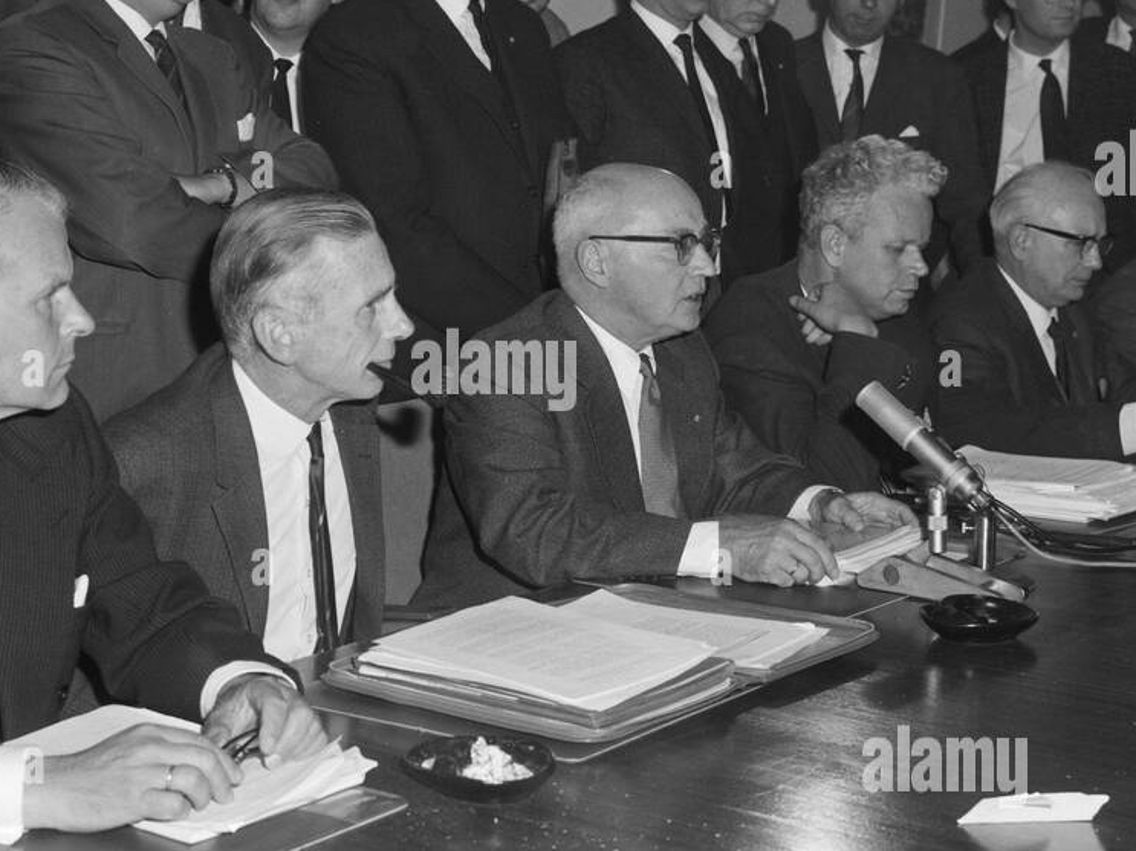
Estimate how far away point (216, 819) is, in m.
2.049
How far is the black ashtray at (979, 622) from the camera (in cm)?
266.6
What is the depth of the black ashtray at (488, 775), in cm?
206.8
